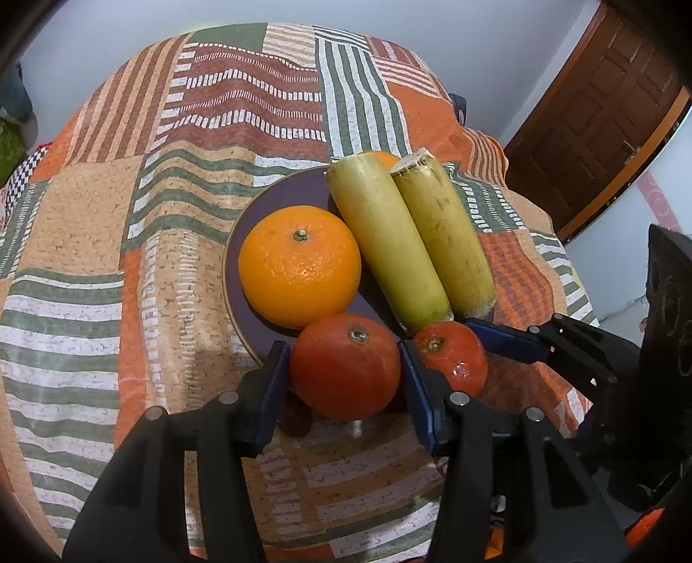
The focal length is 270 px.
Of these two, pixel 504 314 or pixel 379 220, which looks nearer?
pixel 379 220

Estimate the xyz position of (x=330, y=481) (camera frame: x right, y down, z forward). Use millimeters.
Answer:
(-9, 105, 110)

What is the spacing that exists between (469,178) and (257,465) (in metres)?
0.363

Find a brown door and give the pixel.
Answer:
(597, 121)

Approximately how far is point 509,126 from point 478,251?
2250 mm

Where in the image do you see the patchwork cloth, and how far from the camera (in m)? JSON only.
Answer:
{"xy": [130, 217], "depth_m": 0.155}

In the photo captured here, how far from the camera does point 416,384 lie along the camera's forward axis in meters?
0.087

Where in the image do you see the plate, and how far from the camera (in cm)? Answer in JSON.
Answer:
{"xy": [277, 195], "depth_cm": 18.5}

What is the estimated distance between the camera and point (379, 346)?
10.4 cm

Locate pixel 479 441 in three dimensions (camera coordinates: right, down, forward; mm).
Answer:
(36, 44, 56)

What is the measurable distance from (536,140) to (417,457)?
2201 mm

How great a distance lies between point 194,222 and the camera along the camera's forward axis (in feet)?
0.499

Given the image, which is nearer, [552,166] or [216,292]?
[216,292]

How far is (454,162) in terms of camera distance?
29.1cm

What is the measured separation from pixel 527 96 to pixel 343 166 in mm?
2229

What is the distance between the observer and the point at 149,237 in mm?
139

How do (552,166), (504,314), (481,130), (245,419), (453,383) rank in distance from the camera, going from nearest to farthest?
(245,419), (453,383), (504,314), (552,166), (481,130)

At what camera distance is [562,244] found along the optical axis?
3.242 ft

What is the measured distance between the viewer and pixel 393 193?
0.141m

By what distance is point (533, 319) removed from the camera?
191mm
